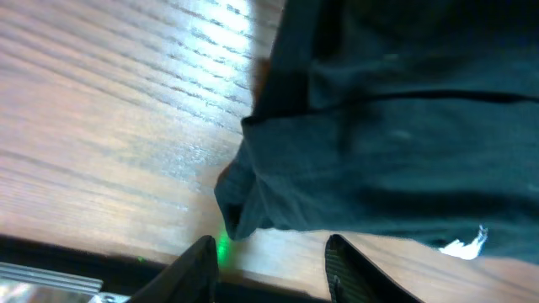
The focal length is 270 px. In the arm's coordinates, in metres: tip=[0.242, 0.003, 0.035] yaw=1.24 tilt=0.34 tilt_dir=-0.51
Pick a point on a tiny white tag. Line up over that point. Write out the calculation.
Tiny white tag: at (461, 251)
Going straight down, the gripper lands at: (274, 182)
Offset right in the picture ~ 0.099 m
Offset up in the picture ~ -0.046 m
Picture right, in the arm's axes = (cos(yaw), sin(yaw)) = (cos(1.24), sin(1.24)) = (0.325, 0.946)
Picture up, in the arm's axes = (-sin(yaw), cos(yaw)) = (-0.946, 0.325)
Move = offset right * picture right + offset up * picture up = 0.099 * (0.325, 0.946) + (-0.046) * (-0.946, 0.325) = (0.076, 0.079) m
New position = tip + move = (0.242, 0.003) + (0.076, 0.079) = (0.318, 0.082) m
Length of the move = sqrt(0.076**2 + 0.079**2) = 0.110 m
Lined up before the move (within 0.02 m)? 0.110 >= 0.02, so no
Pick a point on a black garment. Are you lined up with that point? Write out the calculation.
Black garment: at (390, 146)
Going straight down, the gripper lands at: (274, 182)
Offset right in the picture ~ 0.045 m
Offset up in the picture ~ 0.017 m
Picture right, in the arm's axes = (cos(yaw), sin(yaw)) = (cos(1.24), sin(1.24)) = (0.325, 0.946)
Picture up, in the arm's axes = (-sin(yaw), cos(yaw)) = (-0.946, 0.325)
Move = offset right * picture right + offset up * picture up = 0.045 * (0.325, 0.946) + 0.017 * (-0.946, 0.325) = (-0.001, 0.048) m
New position = tip + move = (0.242, 0.003) + (-0.001, 0.048) = (0.241, 0.051) m
Length of the move = sqrt((-0.001)**2 + 0.048**2) = 0.048 m
Lined up (within 0.02 m)? 0.048 >= 0.02, so no
